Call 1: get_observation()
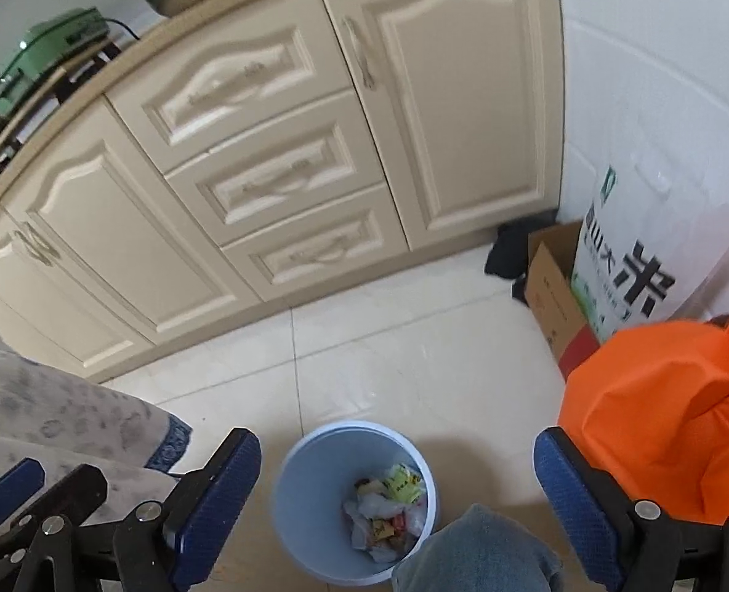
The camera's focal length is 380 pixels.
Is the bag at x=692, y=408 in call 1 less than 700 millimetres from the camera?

yes

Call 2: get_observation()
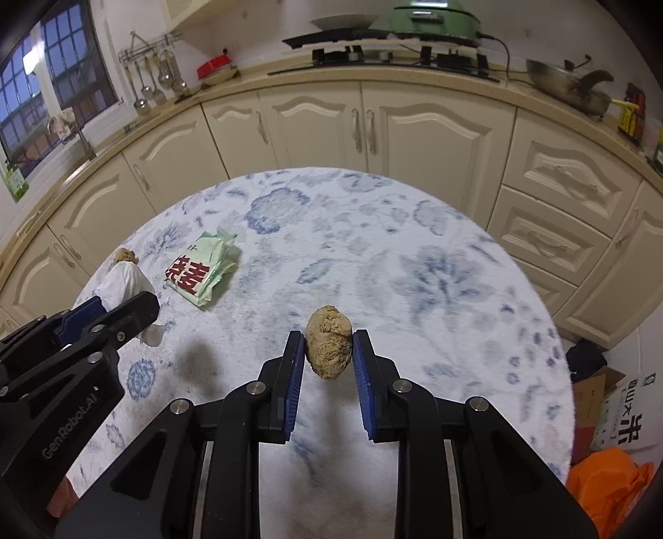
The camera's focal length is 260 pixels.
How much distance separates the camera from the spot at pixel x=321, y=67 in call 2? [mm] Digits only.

582

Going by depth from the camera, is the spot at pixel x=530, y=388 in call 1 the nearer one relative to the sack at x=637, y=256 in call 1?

no

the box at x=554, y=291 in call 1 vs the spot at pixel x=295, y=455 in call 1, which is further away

box at x=554, y=291 in call 1

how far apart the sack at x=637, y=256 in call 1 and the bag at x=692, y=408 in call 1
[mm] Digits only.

222

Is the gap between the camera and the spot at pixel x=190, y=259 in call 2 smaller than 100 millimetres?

no

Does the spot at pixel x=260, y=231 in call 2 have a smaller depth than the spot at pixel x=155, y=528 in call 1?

no

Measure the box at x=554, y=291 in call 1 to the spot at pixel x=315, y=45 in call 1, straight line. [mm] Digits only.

613

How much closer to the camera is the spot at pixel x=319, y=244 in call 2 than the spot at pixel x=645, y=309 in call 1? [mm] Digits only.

199

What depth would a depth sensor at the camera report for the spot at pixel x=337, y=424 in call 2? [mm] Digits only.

131

